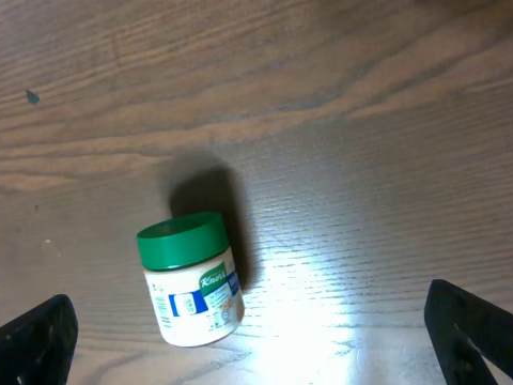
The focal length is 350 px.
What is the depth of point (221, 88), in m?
0.264
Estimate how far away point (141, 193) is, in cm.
30.2
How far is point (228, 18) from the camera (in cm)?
25.2
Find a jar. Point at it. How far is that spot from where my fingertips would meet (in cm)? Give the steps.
Where the fingertips would meet: pixel (240, 318), depth ≈ 9.5 cm
Jar: pixel (184, 246), depth ≈ 23.1 cm
Ahead = object depth − fingertip depth = 23.1 − 9.5 = 13.6 cm
Right of the fingertips ≈ -3.8 cm
Down from the fingertips ≈ 0.2 cm
Total distance = √(ahead² + right² + down²) = √(13.6² + (-3.8)² + 0.2²) = 14.1 cm
